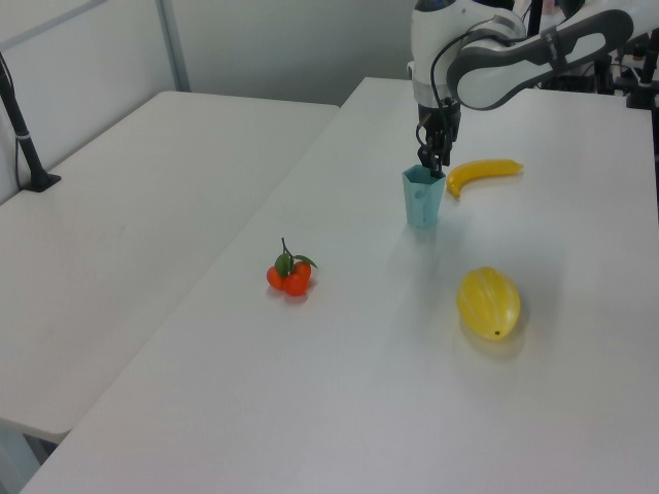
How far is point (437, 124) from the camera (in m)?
1.106
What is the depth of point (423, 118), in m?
1.116
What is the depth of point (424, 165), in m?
1.173
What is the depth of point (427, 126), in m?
1.119
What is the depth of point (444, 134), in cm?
114.4
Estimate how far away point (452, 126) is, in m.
1.115
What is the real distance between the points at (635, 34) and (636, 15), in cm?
2.7
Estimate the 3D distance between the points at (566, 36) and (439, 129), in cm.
30.6
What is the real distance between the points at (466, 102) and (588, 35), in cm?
18.6
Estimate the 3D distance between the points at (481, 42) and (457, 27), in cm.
6.6
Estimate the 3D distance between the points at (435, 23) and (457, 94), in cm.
11.8
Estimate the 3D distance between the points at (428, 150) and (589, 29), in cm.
36.0
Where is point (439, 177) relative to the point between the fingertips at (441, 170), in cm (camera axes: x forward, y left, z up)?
-1.9, 0.7, -1.6
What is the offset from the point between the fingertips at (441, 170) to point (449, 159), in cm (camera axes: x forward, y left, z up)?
-0.8, -1.5, 2.1
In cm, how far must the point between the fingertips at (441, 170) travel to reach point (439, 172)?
3.1
